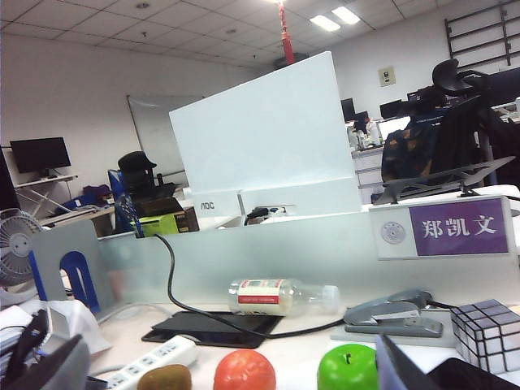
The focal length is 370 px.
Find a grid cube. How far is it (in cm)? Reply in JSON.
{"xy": [486, 328], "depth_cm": 40.6}
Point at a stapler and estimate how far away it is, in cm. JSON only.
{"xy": [394, 314], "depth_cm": 52.7}
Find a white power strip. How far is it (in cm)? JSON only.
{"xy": [179, 349], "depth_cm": 56.8}
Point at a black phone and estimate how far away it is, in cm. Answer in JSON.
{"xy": [197, 327], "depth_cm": 68.0}
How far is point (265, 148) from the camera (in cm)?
84.8
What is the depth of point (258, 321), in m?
0.651
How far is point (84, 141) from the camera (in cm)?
421.6
